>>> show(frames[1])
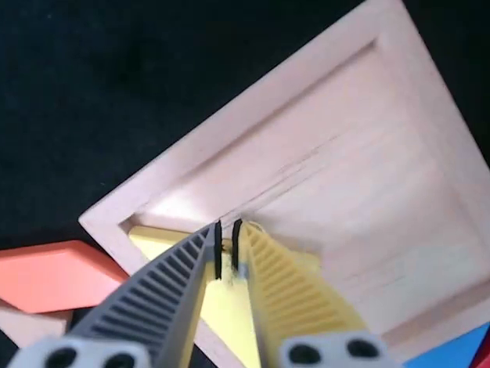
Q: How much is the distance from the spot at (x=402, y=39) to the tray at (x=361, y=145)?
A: 0.033 metres
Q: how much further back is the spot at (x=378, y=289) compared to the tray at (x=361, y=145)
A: 0.022 metres
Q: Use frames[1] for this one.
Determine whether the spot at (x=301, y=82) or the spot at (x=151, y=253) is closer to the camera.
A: the spot at (x=301, y=82)
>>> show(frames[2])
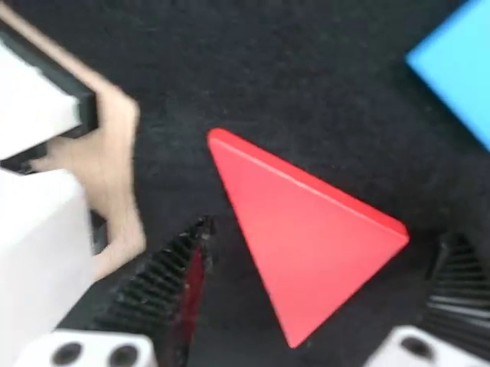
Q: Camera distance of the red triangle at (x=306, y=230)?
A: 0.120 metres
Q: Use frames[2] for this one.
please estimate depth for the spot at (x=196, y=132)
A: 0.115 metres
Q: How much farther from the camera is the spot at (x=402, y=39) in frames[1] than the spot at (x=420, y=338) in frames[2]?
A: 0.034 metres
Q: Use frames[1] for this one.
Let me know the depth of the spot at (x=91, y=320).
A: 0.083 metres
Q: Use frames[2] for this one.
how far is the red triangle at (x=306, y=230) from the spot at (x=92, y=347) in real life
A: 0.074 metres
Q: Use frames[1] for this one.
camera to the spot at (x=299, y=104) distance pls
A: 0.114 metres
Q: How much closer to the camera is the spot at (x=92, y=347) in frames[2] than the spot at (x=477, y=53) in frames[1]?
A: 0.036 metres
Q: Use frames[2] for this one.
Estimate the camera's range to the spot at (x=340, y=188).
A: 0.116 metres
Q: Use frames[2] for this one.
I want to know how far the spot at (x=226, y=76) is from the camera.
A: 0.105 metres
